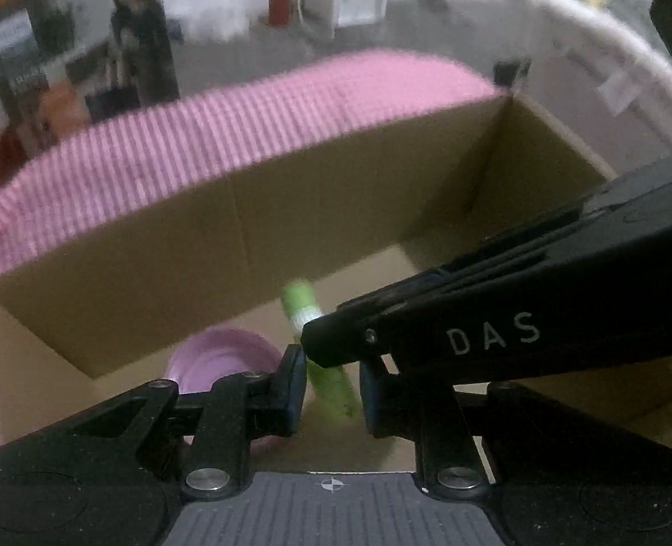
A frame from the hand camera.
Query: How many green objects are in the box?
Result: Just one.
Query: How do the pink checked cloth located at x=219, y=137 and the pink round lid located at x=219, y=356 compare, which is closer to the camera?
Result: pink round lid
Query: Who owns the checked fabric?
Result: I can't tell from the photo who owns it.
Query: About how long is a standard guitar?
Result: A standard full-size guitar is about one metre long.
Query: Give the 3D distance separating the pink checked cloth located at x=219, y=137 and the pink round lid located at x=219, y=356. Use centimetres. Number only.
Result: 18.4
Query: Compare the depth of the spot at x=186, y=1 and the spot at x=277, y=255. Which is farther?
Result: spot at x=186, y=1
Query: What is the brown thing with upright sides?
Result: A cardboard box.
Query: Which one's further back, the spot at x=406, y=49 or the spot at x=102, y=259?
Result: spot at x=406, y=49
